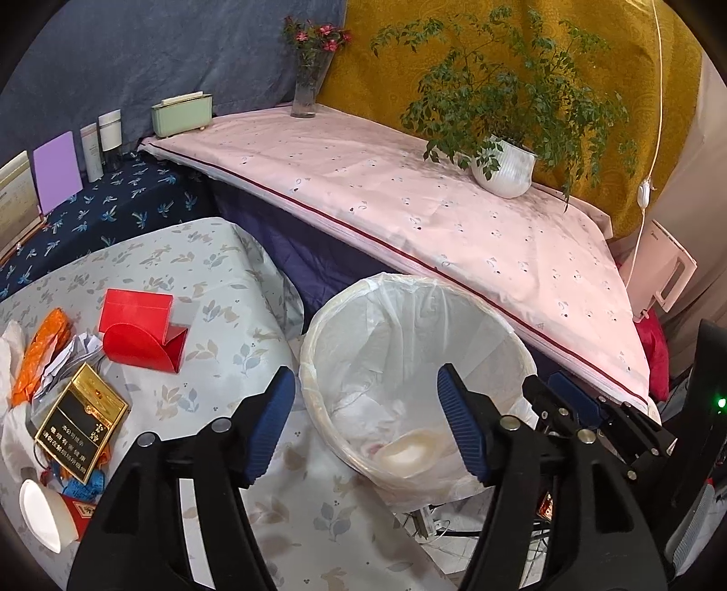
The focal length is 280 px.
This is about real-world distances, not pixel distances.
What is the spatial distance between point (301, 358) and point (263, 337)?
49 mm

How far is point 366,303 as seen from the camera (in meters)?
0.33

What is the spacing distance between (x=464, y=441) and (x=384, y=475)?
0.12 metres

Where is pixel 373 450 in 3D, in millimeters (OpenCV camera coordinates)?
(13, 214, 344)

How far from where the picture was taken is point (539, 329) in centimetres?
29.8

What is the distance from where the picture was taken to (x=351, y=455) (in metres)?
0.18

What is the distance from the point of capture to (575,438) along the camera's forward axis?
0.07 metres

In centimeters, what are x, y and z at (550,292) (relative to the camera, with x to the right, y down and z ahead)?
(27.3, -0.3, 34.4)

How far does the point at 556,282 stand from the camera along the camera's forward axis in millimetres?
375

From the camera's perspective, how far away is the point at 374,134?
0.79 m

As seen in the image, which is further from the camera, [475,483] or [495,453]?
[475,483]

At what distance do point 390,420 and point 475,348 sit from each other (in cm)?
18.6

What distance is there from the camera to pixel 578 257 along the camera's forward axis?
1.562 ft

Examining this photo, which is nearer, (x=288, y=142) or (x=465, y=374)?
(x=465, y=374)

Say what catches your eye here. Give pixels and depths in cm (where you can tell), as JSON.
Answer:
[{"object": "orange wrapper", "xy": [43, 350]}, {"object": "floral tablecloth", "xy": [218, 291], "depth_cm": 28.4}, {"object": "potted plant", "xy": [505, 168], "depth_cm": 53.3}, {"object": "red carton", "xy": [141, 337], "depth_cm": 18.3}, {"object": "trash bin", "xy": [415, 379], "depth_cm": 43.3}, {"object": "black-and-gold box", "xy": [82, 430]}]

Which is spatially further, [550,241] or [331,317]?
[550,241]

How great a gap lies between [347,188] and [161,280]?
0.30 m

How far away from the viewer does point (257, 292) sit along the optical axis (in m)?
0.30
